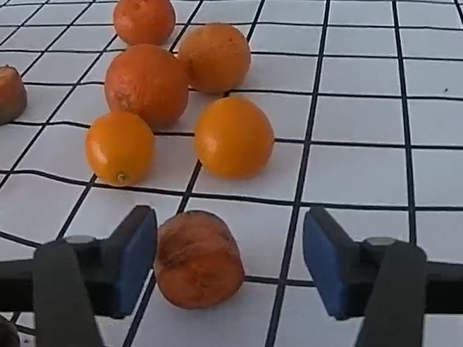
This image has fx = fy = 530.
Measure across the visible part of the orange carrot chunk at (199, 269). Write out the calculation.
True size ~ 3.4 cm
Endpoints: (199, 210), (199, 309)
Size in the image = 309 - 210 = 99 px
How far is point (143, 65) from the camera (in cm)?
24.4
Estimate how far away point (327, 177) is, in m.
0.223
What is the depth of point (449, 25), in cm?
32.6
